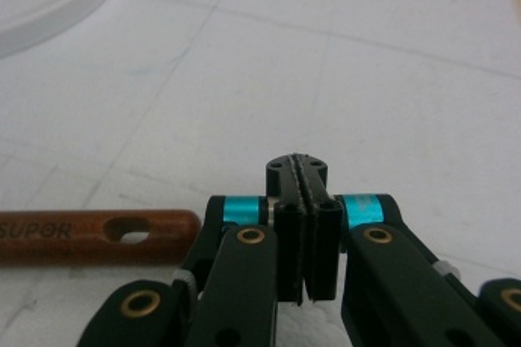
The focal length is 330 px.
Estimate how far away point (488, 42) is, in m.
0.20
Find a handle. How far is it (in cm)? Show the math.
Location: (68, 236)
Edge pixels: (69, 212), (70, 263)
Size in the image = √((70 − 69)² + (263 − 212)²) = 51 px
Actual size ≈ 1.7 cm
Depth = focal length × actual size ÷ size in the image = 330 × 1.7 ÷ 51 = 11.0 cm
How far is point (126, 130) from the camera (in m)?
0.14
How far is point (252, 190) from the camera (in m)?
0.13
